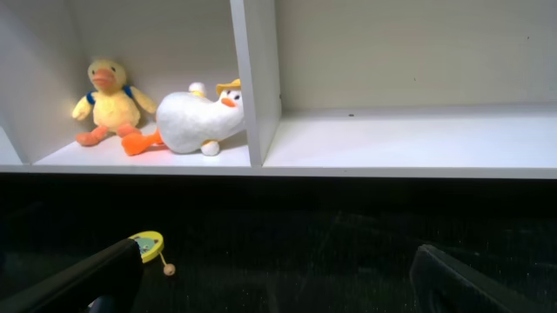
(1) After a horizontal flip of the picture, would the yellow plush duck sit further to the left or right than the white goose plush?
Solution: right
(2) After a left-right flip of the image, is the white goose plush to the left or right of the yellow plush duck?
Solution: left
